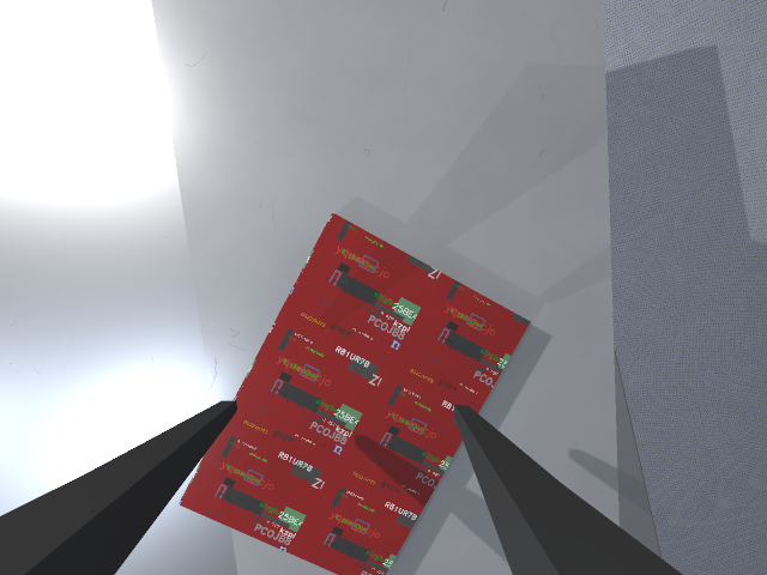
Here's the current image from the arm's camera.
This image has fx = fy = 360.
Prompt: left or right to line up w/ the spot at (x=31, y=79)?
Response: Left.

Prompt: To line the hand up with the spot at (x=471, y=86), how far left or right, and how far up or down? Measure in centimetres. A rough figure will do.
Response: Right: 6 centimetres; up: 16 centimetres.

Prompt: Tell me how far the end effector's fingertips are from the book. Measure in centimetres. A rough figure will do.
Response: Approx. 5 centimetres.

